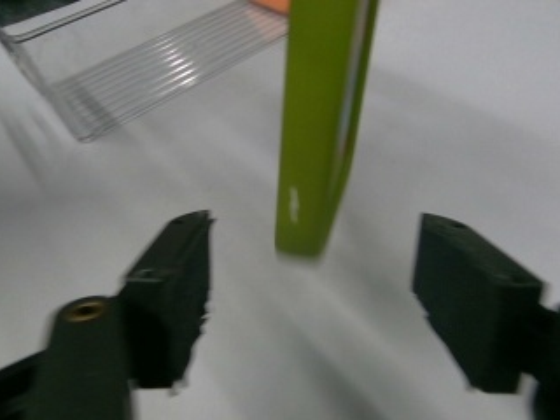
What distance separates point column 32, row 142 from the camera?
About 268 mm
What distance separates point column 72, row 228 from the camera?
About 211 mm
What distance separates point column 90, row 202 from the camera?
About 223 mm
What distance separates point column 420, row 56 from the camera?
About 280 mm
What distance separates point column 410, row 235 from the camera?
About 183 mm
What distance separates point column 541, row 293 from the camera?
About 66 mm
